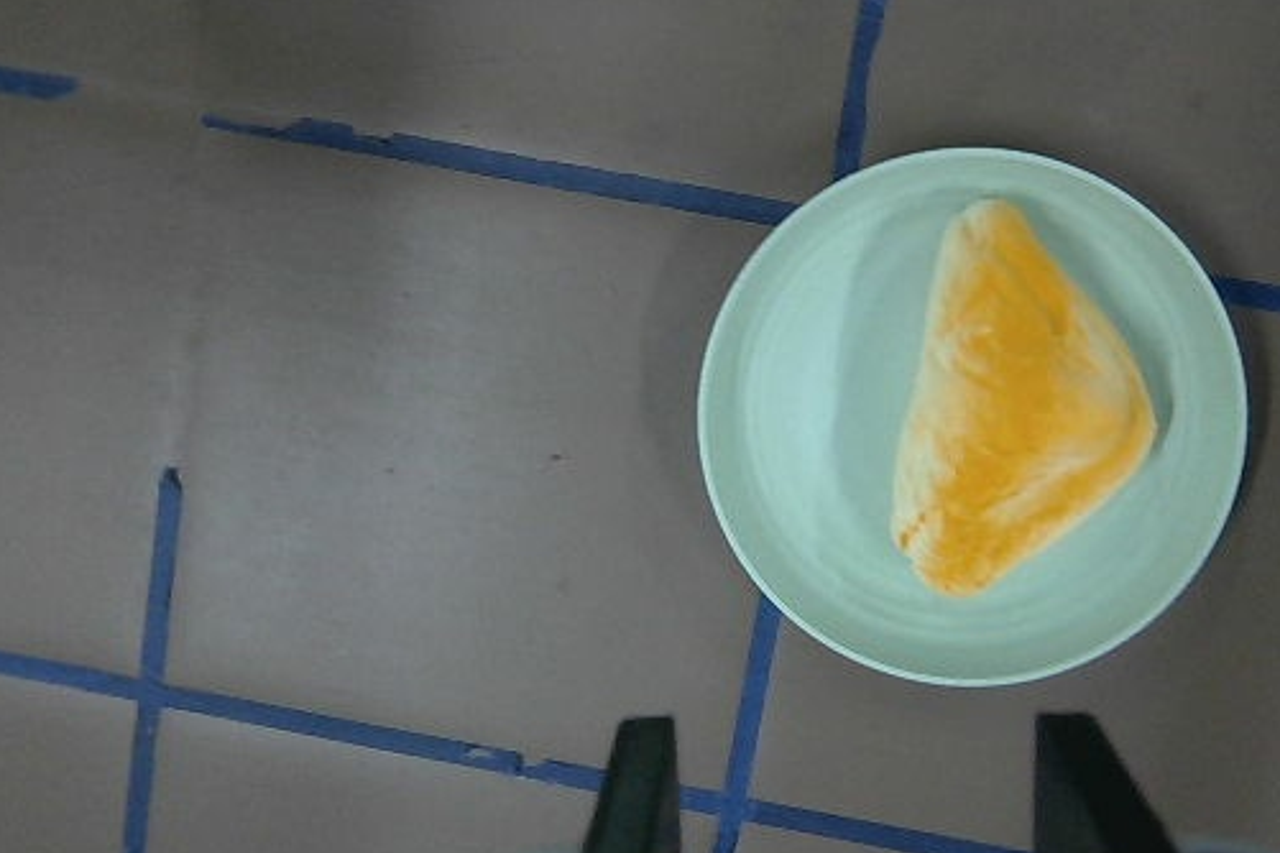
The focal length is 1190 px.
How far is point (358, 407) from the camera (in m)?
0.472
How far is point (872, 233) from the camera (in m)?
0.444
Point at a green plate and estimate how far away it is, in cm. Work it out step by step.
Pixel: (816, 340)
Edge pixels: (698, 416), (1245, 416)
Size in pixels = 1245 − 698 = 547 px
Real size ≈ 20.2 cm
Depth = focal length × real size ÷ size in pixels = 1190 × 20.2 ÷ 547 = 43.9 cm
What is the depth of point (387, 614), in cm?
48.2
